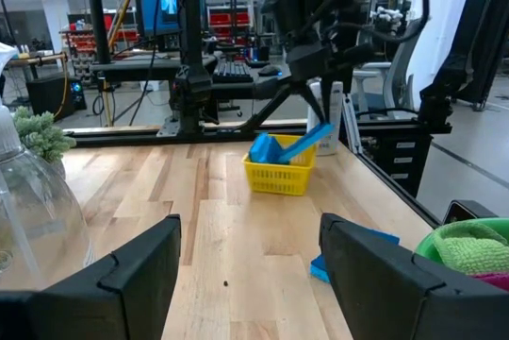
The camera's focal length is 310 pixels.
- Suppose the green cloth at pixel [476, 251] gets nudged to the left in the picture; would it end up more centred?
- yes
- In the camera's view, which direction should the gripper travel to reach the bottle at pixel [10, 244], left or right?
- left
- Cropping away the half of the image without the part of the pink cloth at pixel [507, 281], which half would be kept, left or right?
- right
